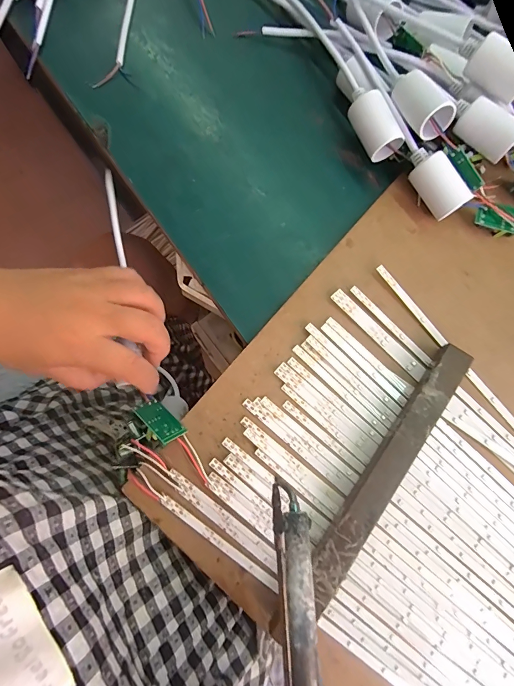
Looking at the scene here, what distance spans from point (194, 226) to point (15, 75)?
1.406 metres

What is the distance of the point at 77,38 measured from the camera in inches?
12.52

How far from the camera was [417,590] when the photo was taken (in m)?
0.234

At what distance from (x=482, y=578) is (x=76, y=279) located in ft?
1.103

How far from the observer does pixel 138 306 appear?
9.99 inches

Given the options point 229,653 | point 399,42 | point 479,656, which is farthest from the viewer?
point 399,42

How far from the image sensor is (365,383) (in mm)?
260

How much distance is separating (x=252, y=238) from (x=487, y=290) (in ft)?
0.604

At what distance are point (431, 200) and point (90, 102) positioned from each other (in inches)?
11.51

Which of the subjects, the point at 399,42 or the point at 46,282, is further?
the point at 399,42

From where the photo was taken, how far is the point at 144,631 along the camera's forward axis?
21.6cm

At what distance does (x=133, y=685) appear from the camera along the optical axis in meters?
0.177

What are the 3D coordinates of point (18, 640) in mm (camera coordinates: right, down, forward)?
(-97, 122, 147)

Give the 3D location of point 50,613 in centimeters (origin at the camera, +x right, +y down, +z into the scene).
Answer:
(-9.3, 12.1, 16.2)

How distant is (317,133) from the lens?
1.001 feet

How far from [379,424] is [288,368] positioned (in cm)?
7.4

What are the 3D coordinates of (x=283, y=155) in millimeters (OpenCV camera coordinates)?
(22, -156, 300)

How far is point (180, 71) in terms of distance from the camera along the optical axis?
1.038 feet

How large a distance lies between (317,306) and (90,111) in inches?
10.12

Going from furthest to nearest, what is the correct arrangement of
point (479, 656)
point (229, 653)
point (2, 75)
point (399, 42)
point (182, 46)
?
point (2, 75)
point (182, 46)
point (399, 42)
point (229, 653)
point (479, 656)

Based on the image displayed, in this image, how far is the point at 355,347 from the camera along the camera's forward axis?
0.264 meters

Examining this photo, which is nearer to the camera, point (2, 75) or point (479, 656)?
point (479, 656)

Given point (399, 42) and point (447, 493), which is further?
point (399, 42)
